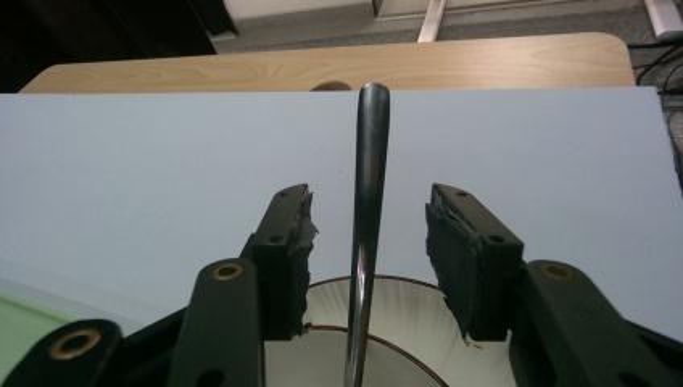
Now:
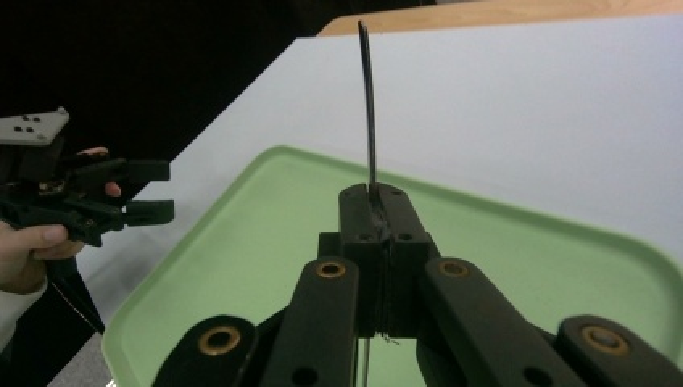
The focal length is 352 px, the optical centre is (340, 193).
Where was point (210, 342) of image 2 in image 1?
on the gripper
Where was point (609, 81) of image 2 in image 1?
[227, 161]
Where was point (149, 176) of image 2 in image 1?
out of view
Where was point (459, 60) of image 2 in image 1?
[128, 133]
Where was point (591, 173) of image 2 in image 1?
[185, 267]
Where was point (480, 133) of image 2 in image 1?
[116, 224]
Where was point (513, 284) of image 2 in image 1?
out of view
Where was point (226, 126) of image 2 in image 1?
out of view
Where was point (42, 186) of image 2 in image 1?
out of view
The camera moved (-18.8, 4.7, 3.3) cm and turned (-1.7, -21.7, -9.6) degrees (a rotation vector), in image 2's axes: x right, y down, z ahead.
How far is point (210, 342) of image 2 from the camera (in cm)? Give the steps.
In image 1: it moves with the camera, so can't triangulate
Depth by eye ≈ 5.5 cm
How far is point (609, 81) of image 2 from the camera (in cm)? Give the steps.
In image 1: (227, 161)
Lens distortion: small
Without the rotation = (227, 161) rotated by (1.7, 21.7, 9.6) degrees = (371, 145)
Parallax in x = 371 - 609 = -238 px
Pixels from centre = 371 - 340 = 31 px
Depth = (focal length * move right - pixels from centre * move ahead) / parallax = (352 * (-18.8) - 31 * 3.3) / (-238) = (-6617.6 - 102.3) / (-238) = -6719.9 / (-238) = 28.2 cm
